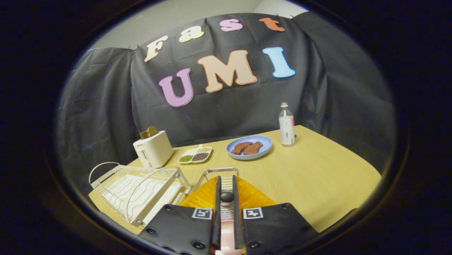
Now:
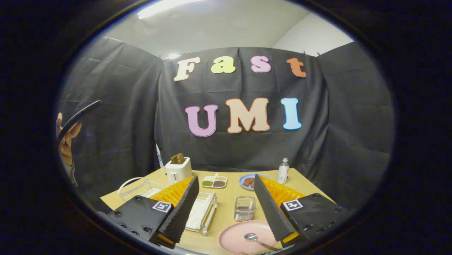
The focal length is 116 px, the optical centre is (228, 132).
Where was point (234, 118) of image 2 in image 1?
[210, 75]
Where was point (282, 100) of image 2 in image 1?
[264, 50]
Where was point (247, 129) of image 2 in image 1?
[229, 84]
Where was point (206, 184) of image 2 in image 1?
[185, 159]
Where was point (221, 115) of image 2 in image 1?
[196, 76]
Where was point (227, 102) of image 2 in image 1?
[199, 60]
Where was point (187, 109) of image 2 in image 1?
[160, 82]
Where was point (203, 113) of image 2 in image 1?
[177, 80]
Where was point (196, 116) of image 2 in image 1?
[170, 86]
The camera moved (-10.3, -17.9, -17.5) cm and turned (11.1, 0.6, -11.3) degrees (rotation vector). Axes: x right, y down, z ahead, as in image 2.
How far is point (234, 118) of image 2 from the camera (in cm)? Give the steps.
Match in image 1: (210, 75)
Lens distortion: too large to triangulate
Estimated depth ≈ 96.7 cm
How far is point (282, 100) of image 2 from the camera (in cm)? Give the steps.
Match in image 1: (264, 50)
Lens distortion: too large to triangulate
Estimated depth ≈ 90.2 cm
